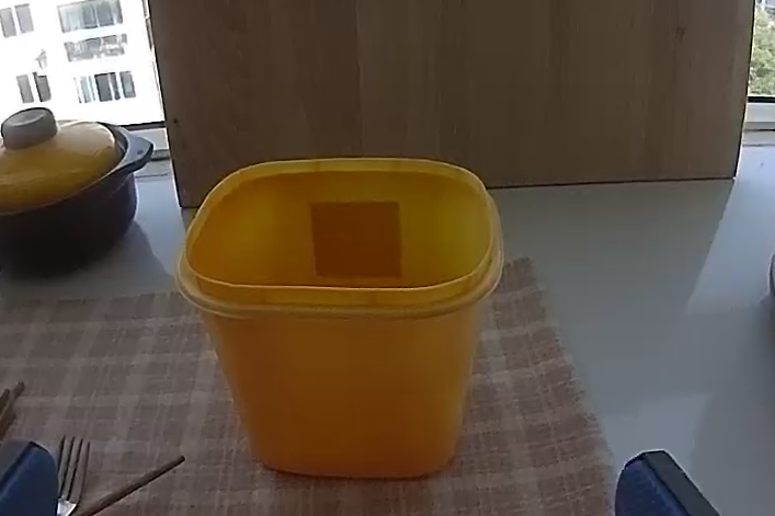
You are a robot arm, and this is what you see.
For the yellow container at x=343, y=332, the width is 0.122 m.
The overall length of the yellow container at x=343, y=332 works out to 0.172 m.
